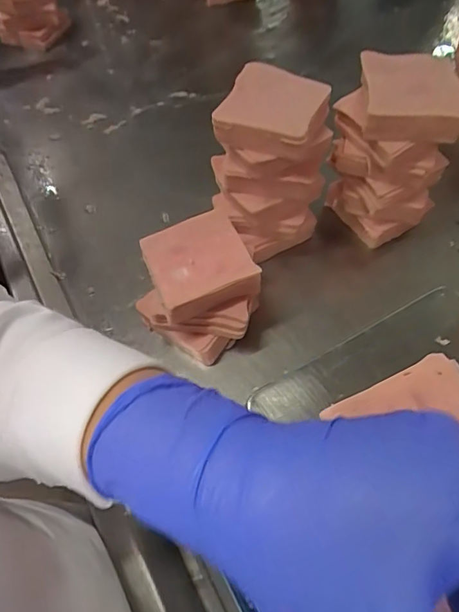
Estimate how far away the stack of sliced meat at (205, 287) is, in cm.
45.0
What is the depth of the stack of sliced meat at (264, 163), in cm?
49.4
